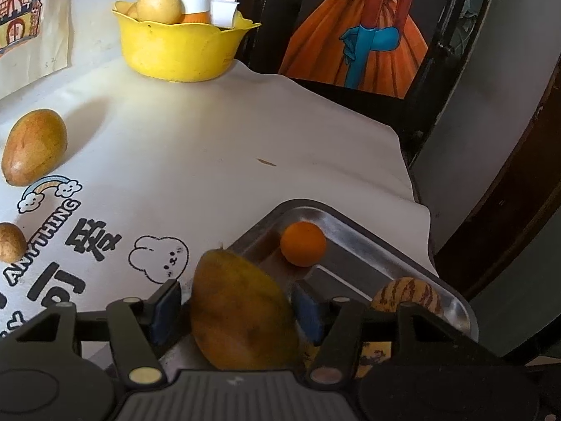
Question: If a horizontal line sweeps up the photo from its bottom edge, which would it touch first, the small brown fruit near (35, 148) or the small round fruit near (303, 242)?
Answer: the small round fruit

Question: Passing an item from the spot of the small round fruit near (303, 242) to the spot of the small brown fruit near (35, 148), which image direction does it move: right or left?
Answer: left

